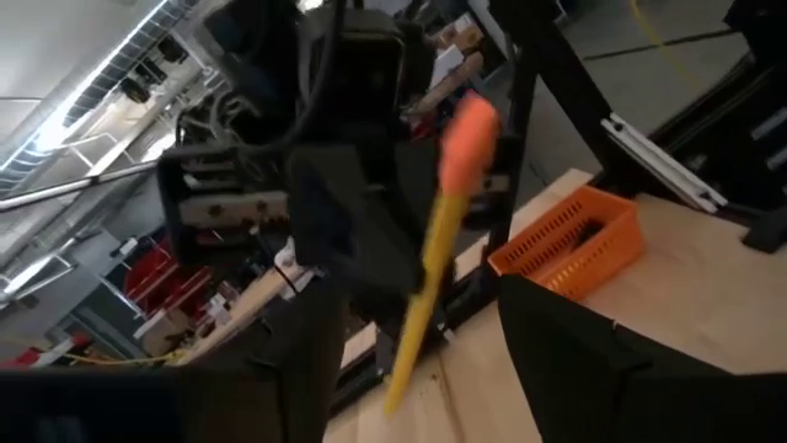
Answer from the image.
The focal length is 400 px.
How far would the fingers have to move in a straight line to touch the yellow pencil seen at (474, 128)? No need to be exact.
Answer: 5 centimeters
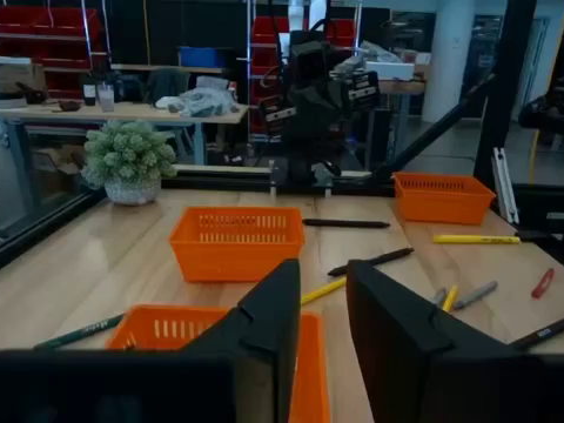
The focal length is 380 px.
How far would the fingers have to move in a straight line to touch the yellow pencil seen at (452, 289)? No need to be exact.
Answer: 39 centimeters
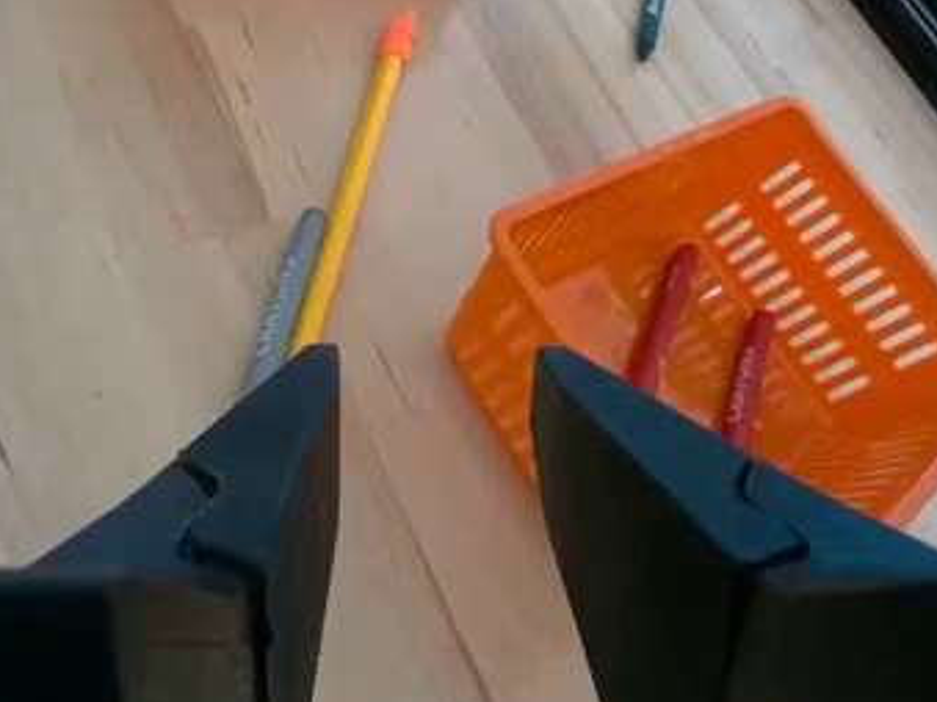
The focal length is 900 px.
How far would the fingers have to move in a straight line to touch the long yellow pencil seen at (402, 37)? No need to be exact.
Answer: 22 centimeters
